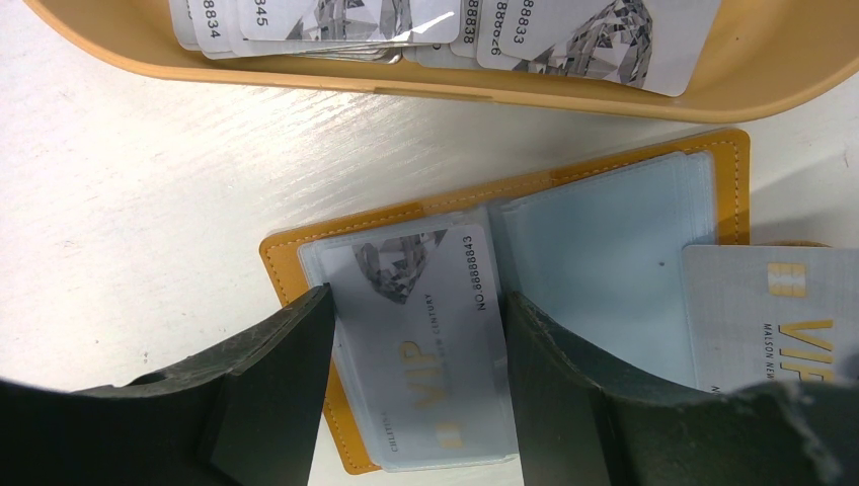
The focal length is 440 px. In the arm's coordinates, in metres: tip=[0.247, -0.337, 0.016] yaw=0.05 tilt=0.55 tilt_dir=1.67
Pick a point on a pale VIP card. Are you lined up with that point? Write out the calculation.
Pale VIP card: pixel (771, 294)
Going straight down, the gripper lands at: (421, 296)
Gap right in the picture ≈ 0.108 m
Gap up in the picture ≈ 0.008 m
Picture right, in the arm's axes = (cos(yaw), sin(yaw)) = (cos(0.05), sin(0.05)) = (0.999, 0.050)
Picture up, in the arm's axes = (-sin(yaw), cos(yaw)) = (-0.050, 0.999)
Move = gap right × picture right + gap up × picture up = 0.108 × (0.999, 0.050) + 0.008 × (-0.050, 0.999) = (0.107, 0.013) m
New position = tip + move = (0.247, -0.337) + (0.107, 0.013) = (0.354, -0.324) m
Length of the move = √(0.107² + 0.013²) = 0.108 m
Lined up (within 0.02 m)? 0.108 ≥ 0.02, so no
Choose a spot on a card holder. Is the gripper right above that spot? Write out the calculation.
Card holder: pixel (723, 144)
Going straight down, the gripper lands at: (421, 296)
Gap right in the picture ≈ 0.094 m
Gap up in the picture ≈ 0.050 m
Picture right, in the arm's axes = (cos(yaw), sin(yaw)) = (cos(0.05), sin(0.05)) = (0.999, 0.050)
Picture up, in the arm's axes = (-sin(yaw), cos(yaw)) = (-0.050, 0.999)
Move = gap right × picture right + gap up × picture up = 0.094 × (0.999, 0.050) + 0.050 × (-0.050, 0.999) = (0.091, 0.055) m
New position = tip + move = (0.247, -0.337) + (0.091, 0.055) = (0.338, -0.282) m
Length of the move = √(0.091² + 0.055²) = 0.106 m
Lined up (within 0.02 m)? 0.106 ≥ 0.02, so no
